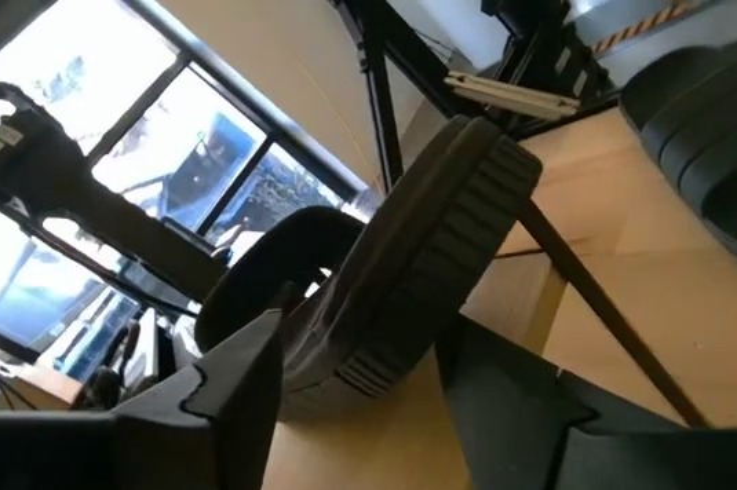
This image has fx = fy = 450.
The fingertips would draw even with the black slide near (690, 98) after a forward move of 0.20 m.
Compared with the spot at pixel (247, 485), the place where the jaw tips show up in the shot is higher.
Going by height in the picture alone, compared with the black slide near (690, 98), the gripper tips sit lower.
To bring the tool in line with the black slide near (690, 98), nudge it right.
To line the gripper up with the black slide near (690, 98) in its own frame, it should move 0.23 m right and 0.05 m up.
